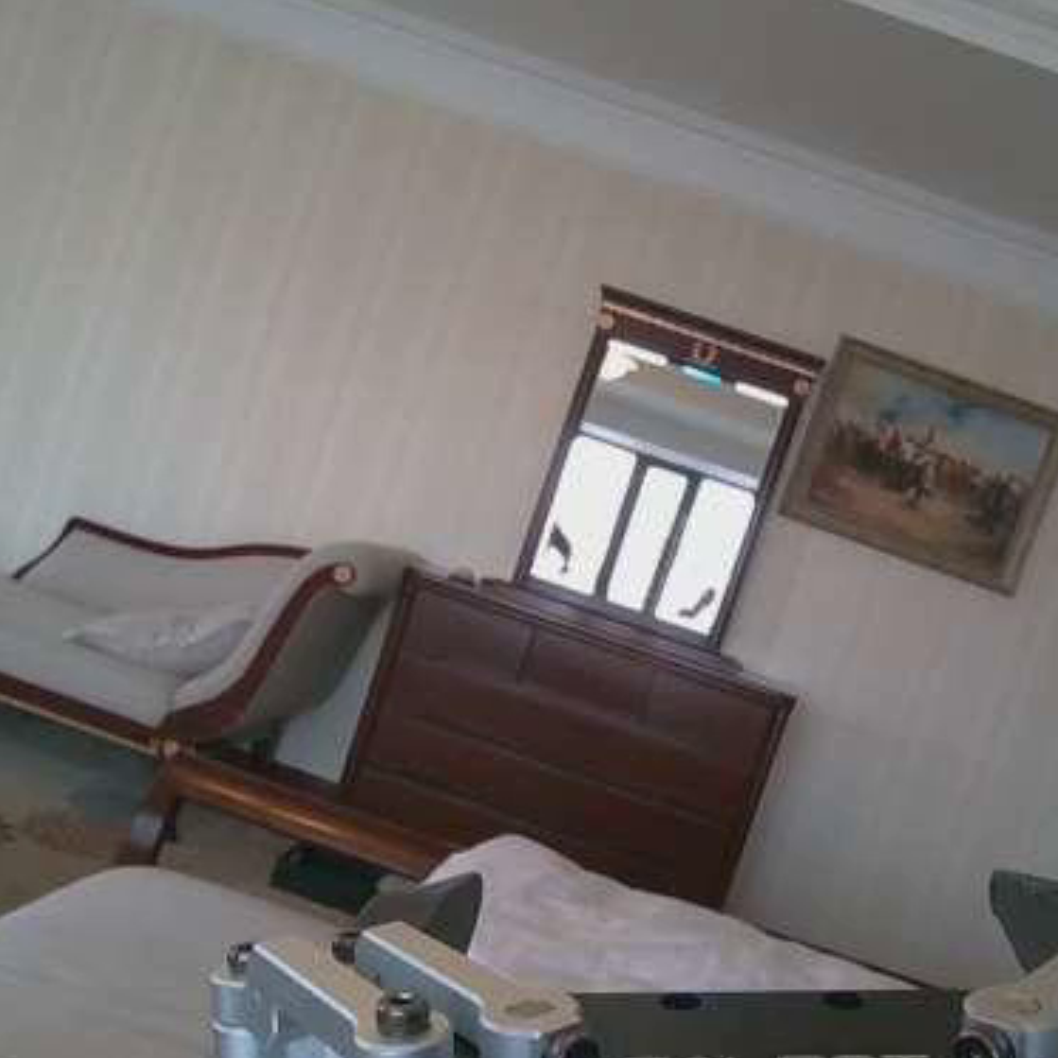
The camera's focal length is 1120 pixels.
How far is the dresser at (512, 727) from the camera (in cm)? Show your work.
Actual span ≈ 112.7 cm
Edges: (376, 681), (754, 811)
Span in pixels = √((754 − 376)² + (811 − 681)²) = 400 px
Depth = focal length × actual span ÷ span in pixels = 1120 × 112.7 ÷ 400 = 315.6 cm
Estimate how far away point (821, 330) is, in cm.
355.8
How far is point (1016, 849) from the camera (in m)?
3.621
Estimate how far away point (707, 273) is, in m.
3.550
